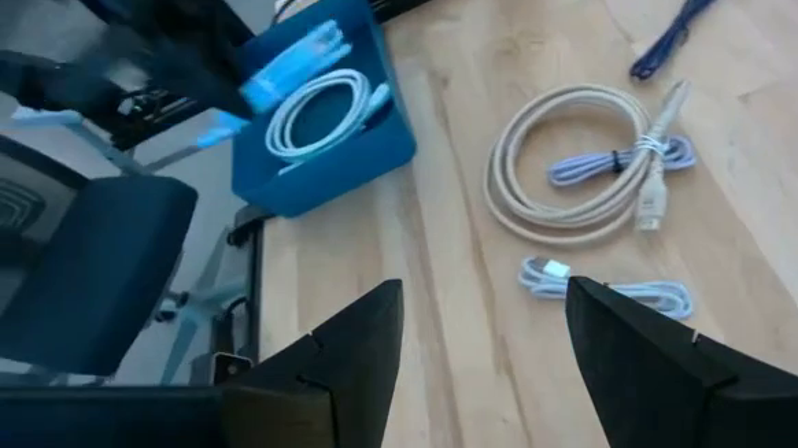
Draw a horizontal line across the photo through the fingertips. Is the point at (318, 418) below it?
yes
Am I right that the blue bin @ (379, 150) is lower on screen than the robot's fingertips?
no
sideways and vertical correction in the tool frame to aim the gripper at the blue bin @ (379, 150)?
7.0cm to the left, 3.1cm down
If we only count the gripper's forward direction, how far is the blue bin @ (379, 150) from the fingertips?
32.5cm
